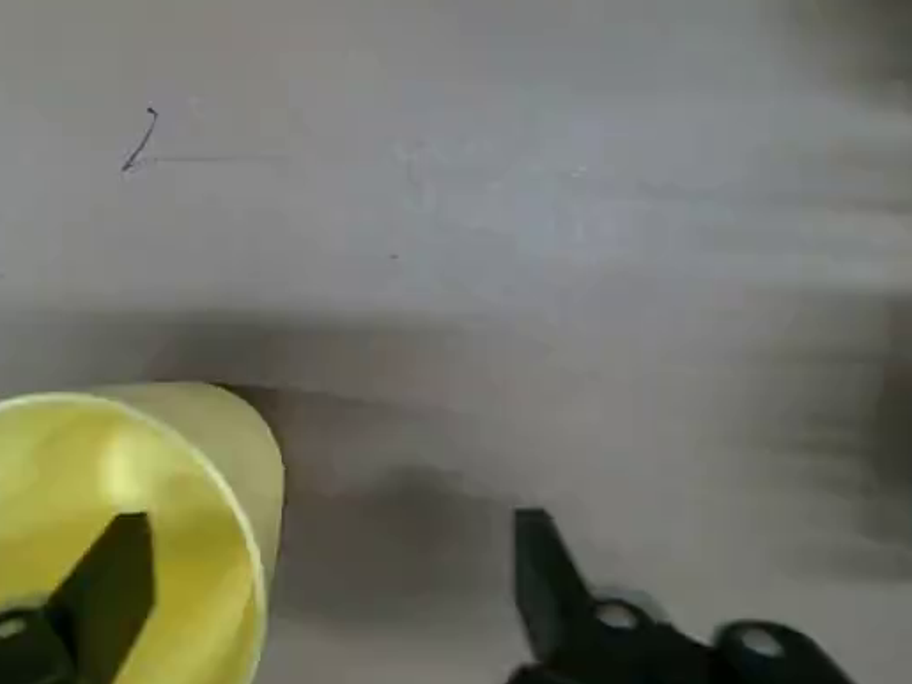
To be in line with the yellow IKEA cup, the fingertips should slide 7.6 cm left.
